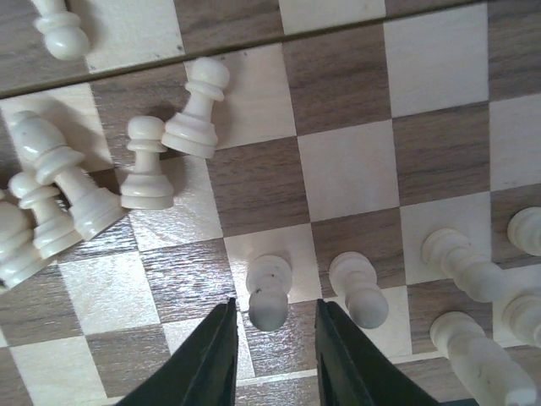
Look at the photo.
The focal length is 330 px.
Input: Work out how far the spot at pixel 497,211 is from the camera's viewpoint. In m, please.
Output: 0.112m.
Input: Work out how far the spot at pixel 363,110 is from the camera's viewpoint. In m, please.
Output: 0.104m.
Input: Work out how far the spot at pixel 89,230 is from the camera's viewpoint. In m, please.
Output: 0.098m.
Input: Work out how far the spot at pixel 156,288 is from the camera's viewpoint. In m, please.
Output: 0.120m.
